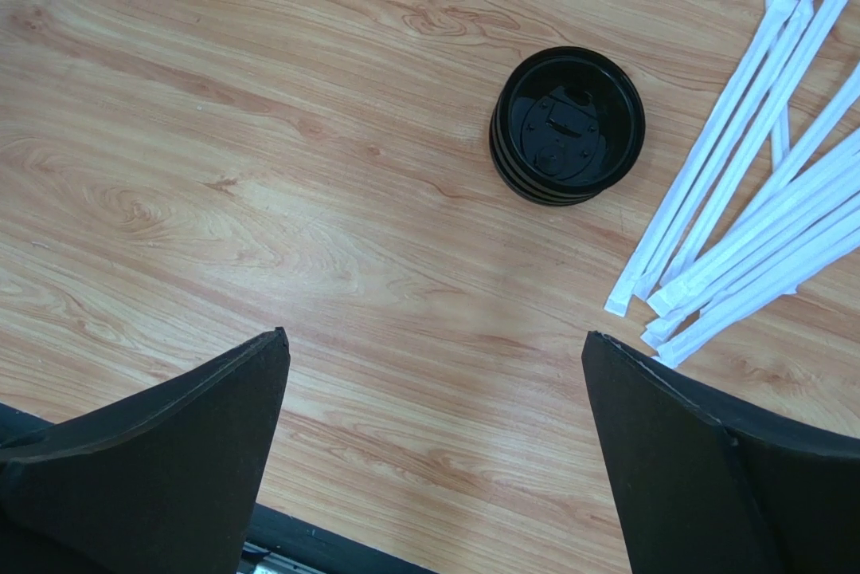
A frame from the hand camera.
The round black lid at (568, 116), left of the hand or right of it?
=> Right!
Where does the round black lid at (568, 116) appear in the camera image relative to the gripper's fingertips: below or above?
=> In the camera image, the round black lid at (568, 116) is above the gripper's fingertips.
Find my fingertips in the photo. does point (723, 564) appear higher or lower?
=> In the photo, point (723, 564) appears lower than the fingertips.
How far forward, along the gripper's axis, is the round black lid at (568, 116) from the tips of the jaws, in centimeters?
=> Something like 20.0 centimeters.
